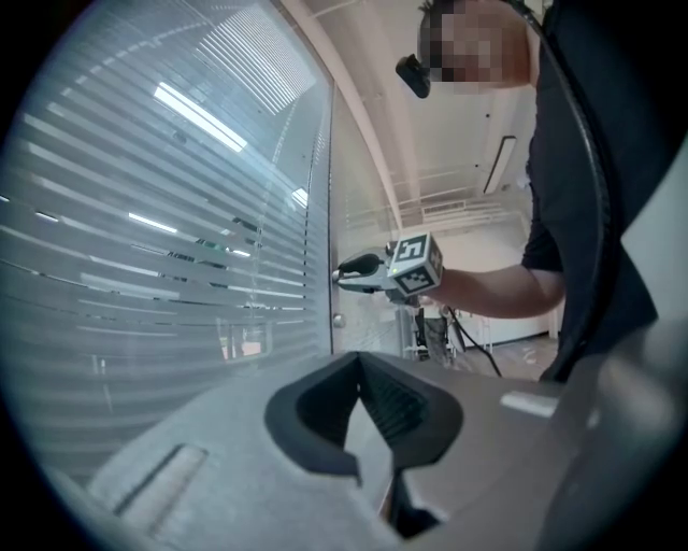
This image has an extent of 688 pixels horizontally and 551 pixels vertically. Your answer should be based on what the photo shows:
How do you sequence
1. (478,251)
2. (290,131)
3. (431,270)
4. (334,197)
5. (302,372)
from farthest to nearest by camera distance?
1. (478,251)
2. (334,197)
3. (290,131)
4. (431,270)
5. (302,372)

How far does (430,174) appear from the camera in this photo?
2.29m

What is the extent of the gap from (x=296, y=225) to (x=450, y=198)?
3308 mm

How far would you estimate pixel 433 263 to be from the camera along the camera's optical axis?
0.22 meters

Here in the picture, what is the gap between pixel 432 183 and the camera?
8.004 ft

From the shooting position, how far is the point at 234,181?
0.605ft

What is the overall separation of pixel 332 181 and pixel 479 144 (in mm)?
2709

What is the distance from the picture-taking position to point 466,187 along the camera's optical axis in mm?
2349

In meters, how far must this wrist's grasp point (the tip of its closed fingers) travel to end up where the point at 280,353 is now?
0.17

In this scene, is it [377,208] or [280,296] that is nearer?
[280,296]

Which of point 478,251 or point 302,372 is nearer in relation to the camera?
point 302,372

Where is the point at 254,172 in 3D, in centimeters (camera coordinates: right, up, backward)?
(-15.5, 16.0, -21.4)

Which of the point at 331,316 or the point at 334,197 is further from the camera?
the point at 334,197

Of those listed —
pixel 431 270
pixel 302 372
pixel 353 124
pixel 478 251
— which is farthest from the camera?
pixel 478 251

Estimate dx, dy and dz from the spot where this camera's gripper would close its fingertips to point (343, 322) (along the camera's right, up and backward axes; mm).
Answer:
(-23, -48, -211)

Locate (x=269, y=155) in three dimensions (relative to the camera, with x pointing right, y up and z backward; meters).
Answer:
(-0.149, 0.214, -0.241)

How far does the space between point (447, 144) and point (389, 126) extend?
883 millimetres

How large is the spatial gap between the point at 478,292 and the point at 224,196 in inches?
17.10

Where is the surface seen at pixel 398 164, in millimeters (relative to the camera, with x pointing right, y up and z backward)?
(725, 1655, -2167)

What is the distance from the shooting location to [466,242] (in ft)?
9.12

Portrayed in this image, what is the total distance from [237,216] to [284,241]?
87 mm

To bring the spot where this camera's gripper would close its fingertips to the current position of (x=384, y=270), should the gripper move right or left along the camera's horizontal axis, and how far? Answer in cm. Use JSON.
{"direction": "right", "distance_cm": 5.3}

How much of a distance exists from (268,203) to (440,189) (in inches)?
126.62

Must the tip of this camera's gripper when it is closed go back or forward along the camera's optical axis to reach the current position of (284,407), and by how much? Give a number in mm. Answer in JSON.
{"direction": "back", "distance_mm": 62}

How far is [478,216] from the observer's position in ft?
7.84

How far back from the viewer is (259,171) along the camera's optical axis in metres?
0.22

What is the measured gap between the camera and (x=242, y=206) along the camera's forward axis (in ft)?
0.64
